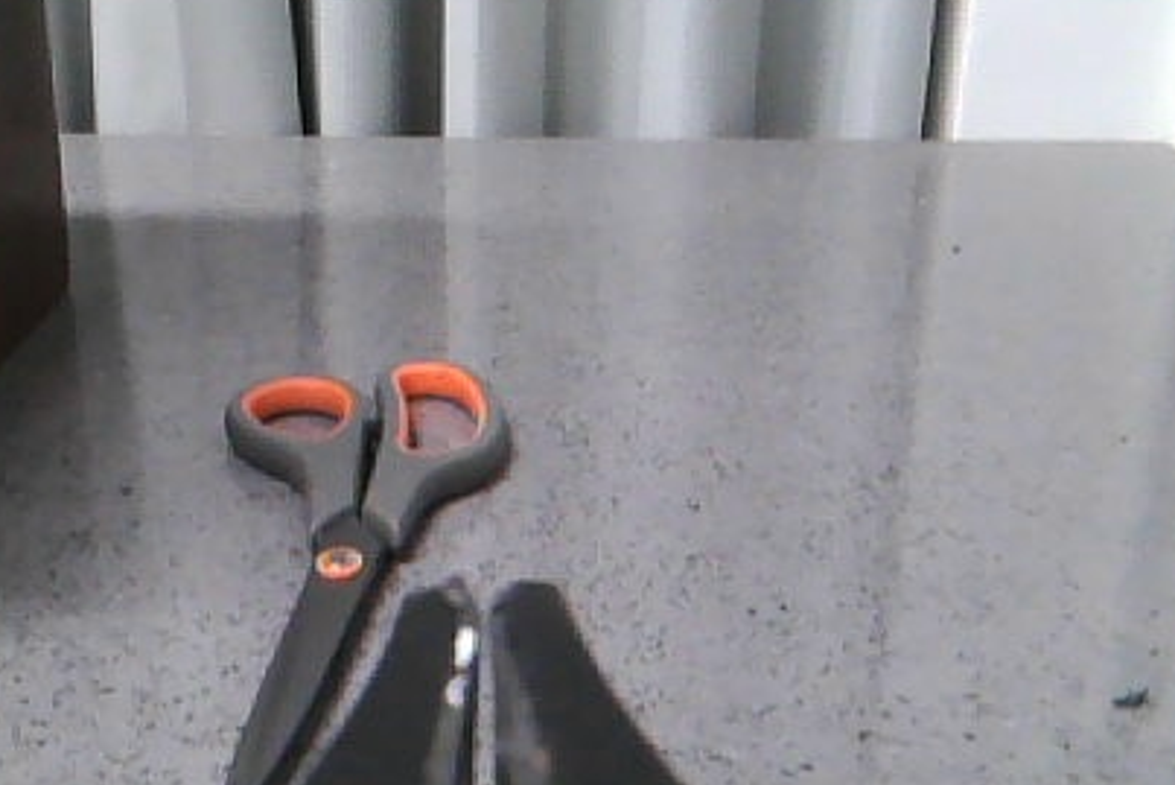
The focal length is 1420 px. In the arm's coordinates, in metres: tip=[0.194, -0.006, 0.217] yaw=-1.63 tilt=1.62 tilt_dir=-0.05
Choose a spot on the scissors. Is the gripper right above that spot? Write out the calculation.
Scissors: pixel (354, 477)
Where the gripper would land: below the image
Offset right in the image ≈ -0.034 m
Offset up in the image ≈ 0.230 m
Image right, in the arm's axes = (cos(yaw), sin(yaw)) = (cos(-1.63), sin(-1.63)) = (-0.059, -0.998)
Image up, in the arm's axes = (-sin(yaw), cos(yaw)) = (0.998, -0.059)
Move = offset right · image right + offset up · image up = -0.034 · (-0.059, -0.998) + 0.230 · (0.998, -0.059) = (0.232, 0.020) m
Target = tip + move = (0.194, -0.006) + (0.232, 0.020) = (0.426, 0.014) m
Distance to move = √(0.232² + 0.020²) = 0.233 m
Lined up (within 0.02 m)? 0.233 ≥ 0.02, so no
